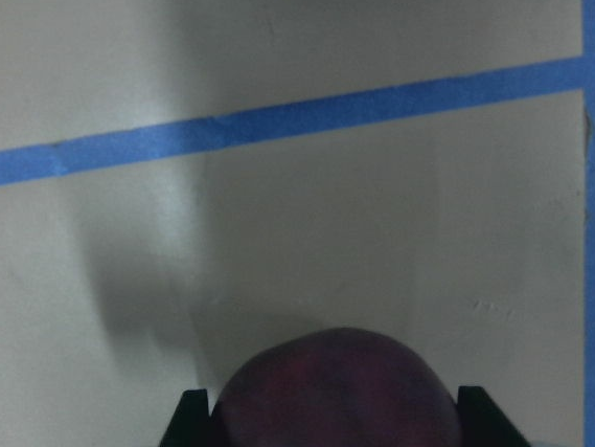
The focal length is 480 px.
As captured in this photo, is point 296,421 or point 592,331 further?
point 592,331

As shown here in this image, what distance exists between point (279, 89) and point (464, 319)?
0.105 meters

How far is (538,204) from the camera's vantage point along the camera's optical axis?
0.552 ft

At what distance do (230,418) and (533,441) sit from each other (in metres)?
0.132

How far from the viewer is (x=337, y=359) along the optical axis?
140 mm

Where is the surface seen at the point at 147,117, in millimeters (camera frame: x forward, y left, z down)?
(149, 46, -32)

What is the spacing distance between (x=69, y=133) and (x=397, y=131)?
10.2cm

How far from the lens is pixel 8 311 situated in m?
0.160

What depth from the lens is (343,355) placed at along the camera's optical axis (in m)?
0.141

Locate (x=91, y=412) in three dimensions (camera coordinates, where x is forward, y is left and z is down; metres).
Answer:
(0.172, 0.074, 0.068)

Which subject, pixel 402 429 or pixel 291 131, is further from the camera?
pixel 291 131

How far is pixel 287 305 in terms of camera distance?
16.9 centimetres

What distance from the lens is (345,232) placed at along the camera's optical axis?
16.4 cm

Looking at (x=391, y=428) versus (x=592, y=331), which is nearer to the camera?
(x=391, y=428)

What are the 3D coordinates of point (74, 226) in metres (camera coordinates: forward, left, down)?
(0.155, 0.071, 0.001)

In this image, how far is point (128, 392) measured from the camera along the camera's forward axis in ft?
0.562

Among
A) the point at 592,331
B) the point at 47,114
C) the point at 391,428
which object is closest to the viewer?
the point at 391,428

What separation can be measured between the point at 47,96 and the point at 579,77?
167 mm

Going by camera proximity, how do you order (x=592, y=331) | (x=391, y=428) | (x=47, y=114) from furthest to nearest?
(x=592, y=331), (x=47, y=114), (x=391, y=428)

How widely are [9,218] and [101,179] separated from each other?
0.032 meters

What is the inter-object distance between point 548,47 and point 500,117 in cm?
2.6

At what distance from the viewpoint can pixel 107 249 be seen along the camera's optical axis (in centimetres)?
15.8

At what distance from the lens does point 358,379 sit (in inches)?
5.29
